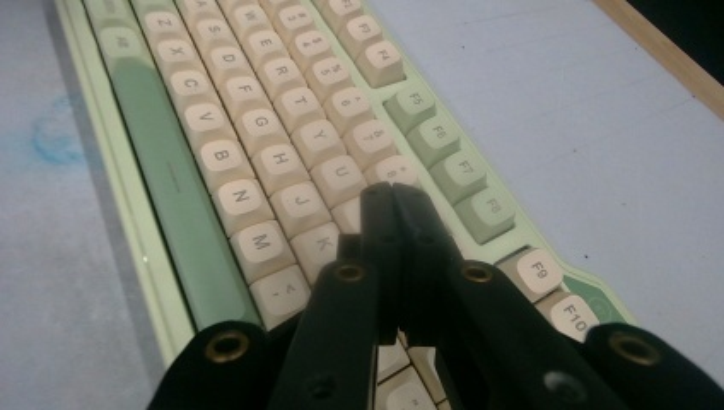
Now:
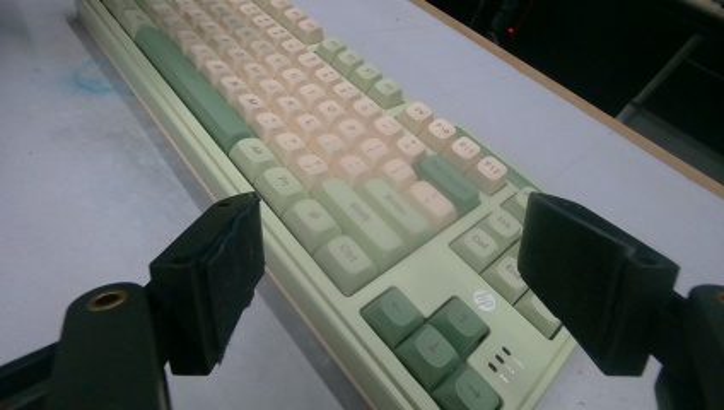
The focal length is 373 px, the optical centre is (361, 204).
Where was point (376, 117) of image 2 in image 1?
hidden
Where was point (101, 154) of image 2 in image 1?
[37, 301]
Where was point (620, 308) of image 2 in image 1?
on the gripper
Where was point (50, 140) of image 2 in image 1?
out of view
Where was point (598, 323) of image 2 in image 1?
on the gripper
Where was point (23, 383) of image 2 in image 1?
on the gripper
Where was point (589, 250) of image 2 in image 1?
on the gripper
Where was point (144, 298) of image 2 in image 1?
on the gripper
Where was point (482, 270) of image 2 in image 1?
out of view
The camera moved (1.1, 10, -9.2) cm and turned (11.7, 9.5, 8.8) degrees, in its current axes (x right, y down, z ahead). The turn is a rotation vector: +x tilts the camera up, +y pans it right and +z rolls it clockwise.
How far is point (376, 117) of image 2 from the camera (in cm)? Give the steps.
In image 1: hidden, so can't triangulate
Estimated depth: about 21.9 cm
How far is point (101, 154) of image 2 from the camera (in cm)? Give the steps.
In image 1: (37, 301)
Lens distortion: small
With the camera's turn undone = (37, 301) rotated by (-11.7, -9.5, -8.8) degrees = (-105, 489)
Shift in y = 489 - 154 = 335 px
Pixels from centre = 489 - 204 = 285 px
Depth = (focal length * move down - pixels from centre * move ahead) / shift = (373 * 10 - 285 * (-9.2)) / 335 = (3730 - (-2622)) / 335 = 6352 / 335 = 19.0 cm
